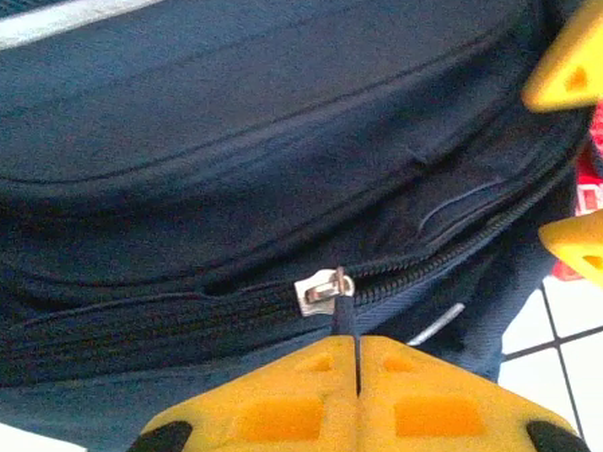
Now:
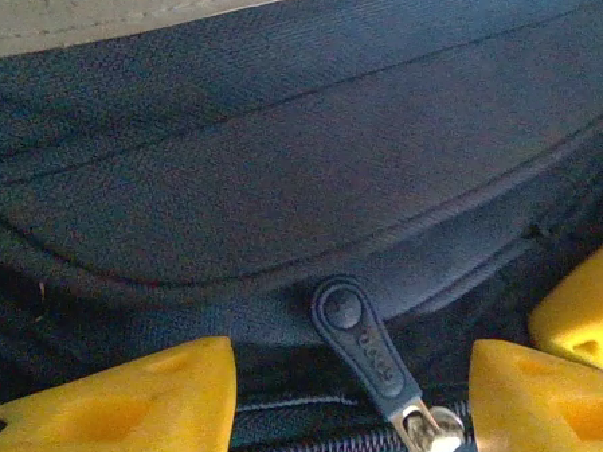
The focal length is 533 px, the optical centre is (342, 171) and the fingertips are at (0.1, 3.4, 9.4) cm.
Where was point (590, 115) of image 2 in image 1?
[446, 46]
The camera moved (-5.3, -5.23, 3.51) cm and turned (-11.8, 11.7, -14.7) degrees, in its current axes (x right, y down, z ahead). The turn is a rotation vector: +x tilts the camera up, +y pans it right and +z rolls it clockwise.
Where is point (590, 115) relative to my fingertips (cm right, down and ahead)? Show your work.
In image 1: (446, 46)
Lens distortion: small
Corrected for the turn = (446, 46) rotated by (11.8, -11.7, 14.7) degrees = (384, -53)
Shift in x = 384 - 590 = -206 px
Pixels from centre = 384 - 342 = 42 px
Depth = (focal length * move right - pixels from centre * move ahead) / shift = (533 * (-5.3) - 42 * 3.51) / (-206) = (-2824.9 - 147.42) / (-206) = -2972.32 / (-206) = 14.4 cm
Right of the camera = (x - centre x) * depth / focal length = (590 - 342) * 14.4 / 533 = 6.7 cm
Down from the camera = (y - centre y) * depth / focal length = (115 - 171) * 14.4 / 533 = -1.5 cm
From the fingertips = (right, down, depth) - fingertips = (6.7, -1.5, 14.4) - (0.1, 3.4, 9.4) = (6.6, -4.9, 5.0) cm
Between the fingers? no
